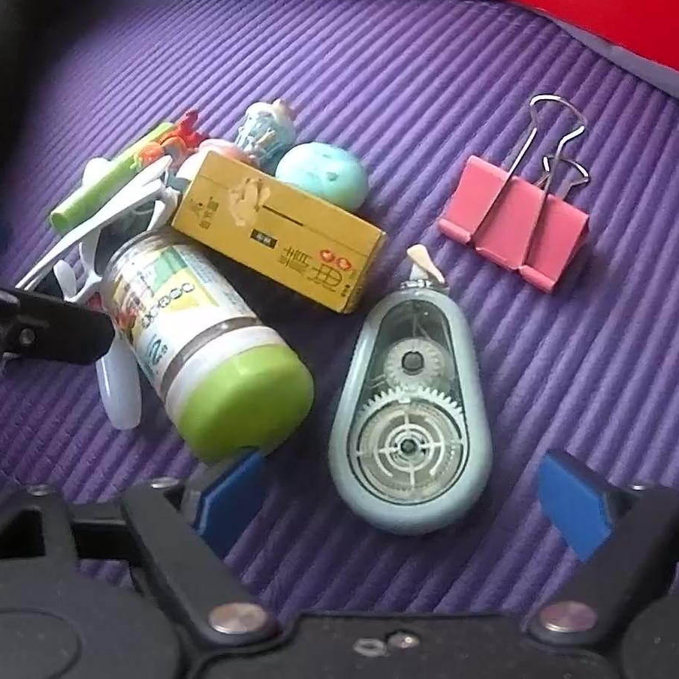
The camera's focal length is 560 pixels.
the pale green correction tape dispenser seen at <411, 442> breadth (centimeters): 4.5
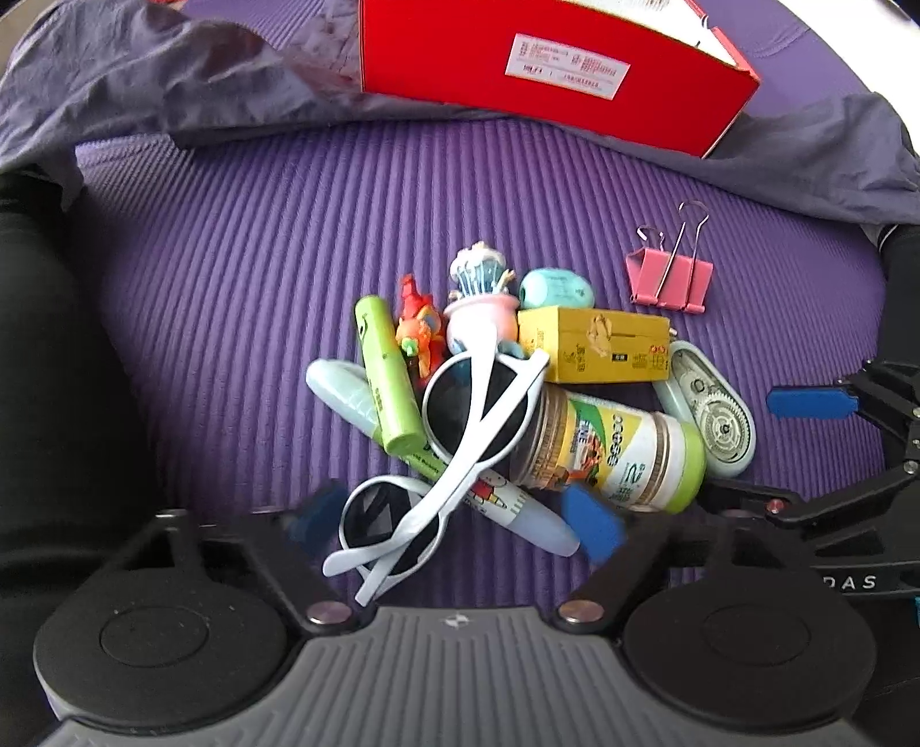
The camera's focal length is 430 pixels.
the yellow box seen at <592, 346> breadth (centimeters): 3.1
